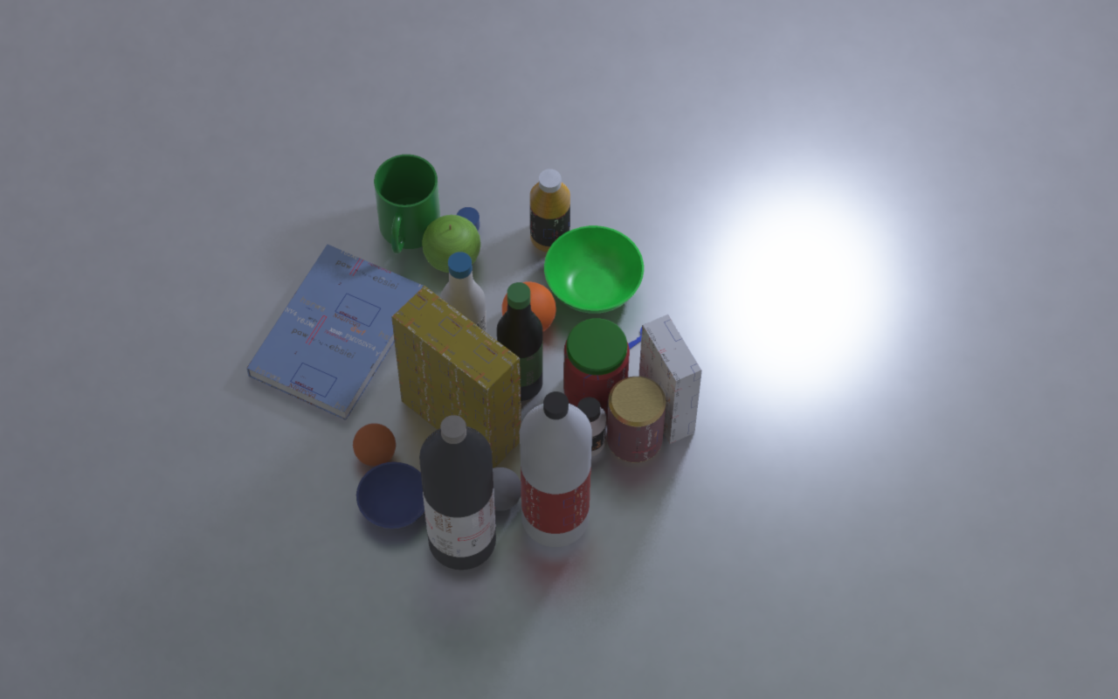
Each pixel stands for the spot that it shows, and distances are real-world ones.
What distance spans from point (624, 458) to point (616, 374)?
0.388 ft

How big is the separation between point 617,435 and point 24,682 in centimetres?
81.4

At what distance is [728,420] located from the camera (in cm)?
305.9

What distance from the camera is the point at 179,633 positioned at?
2904 mm

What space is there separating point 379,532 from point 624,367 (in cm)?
38.3

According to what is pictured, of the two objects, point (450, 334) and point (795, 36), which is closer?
point (450, 334)

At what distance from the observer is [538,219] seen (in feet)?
10.258

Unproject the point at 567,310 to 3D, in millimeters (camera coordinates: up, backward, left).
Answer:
(53, -3143, -11)

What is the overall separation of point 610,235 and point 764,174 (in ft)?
0.851

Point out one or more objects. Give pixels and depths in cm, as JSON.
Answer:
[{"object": "ball", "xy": [374, 444], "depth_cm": 297.9}, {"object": "bowl", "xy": [594, 268], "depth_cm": 317.2}]

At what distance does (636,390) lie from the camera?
9.699ft

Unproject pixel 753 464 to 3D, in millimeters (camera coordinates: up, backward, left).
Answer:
(-152, -3027, -257)

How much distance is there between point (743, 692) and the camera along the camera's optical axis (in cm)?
286.7

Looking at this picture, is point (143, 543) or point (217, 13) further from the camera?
point (217, 13)

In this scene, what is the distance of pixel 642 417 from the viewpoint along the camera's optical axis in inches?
115.61

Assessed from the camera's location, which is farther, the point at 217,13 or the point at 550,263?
the point at 217,13

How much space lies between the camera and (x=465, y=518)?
2.820 metres

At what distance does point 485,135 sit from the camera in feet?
10.788
